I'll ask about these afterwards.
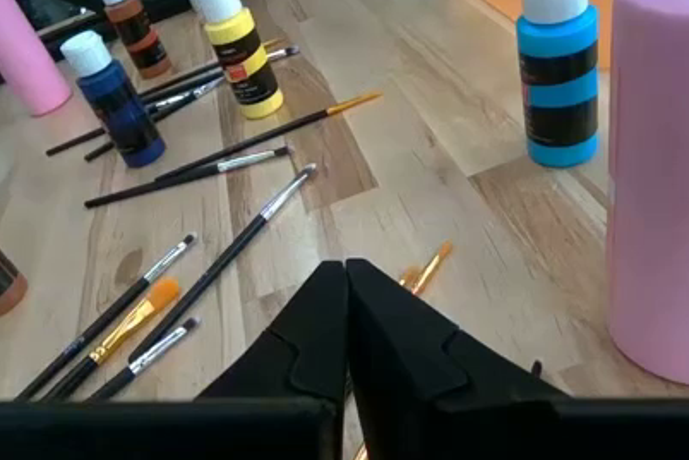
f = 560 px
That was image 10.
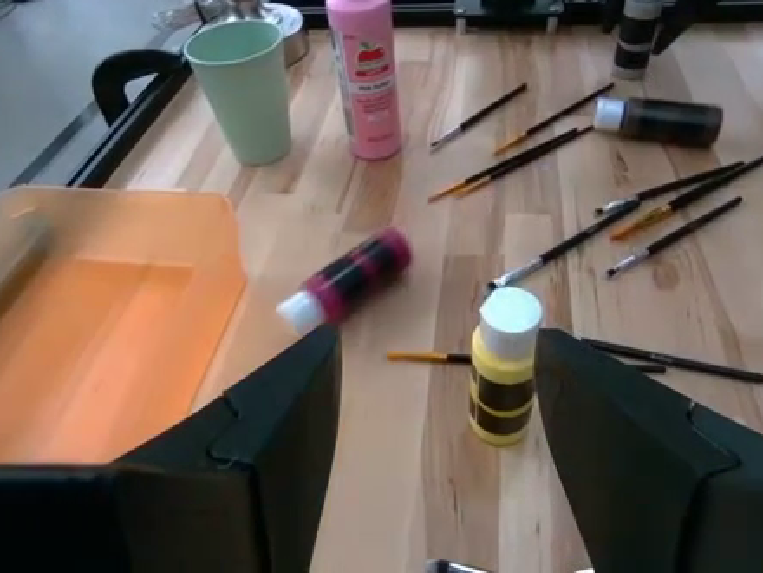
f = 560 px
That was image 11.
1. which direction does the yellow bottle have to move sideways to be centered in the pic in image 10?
Right
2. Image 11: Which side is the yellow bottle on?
Right
